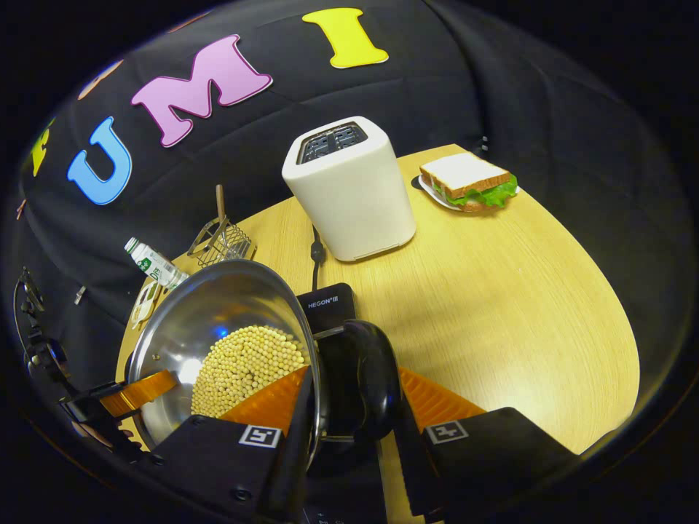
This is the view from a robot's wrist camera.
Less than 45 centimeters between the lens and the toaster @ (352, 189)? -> Yes.
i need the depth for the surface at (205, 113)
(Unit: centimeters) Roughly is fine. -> 43
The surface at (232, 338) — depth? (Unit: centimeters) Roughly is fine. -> 23
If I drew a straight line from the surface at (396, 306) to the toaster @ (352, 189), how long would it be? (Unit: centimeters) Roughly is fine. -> 15
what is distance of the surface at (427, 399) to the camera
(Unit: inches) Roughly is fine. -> 3
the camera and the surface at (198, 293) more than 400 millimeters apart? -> No.
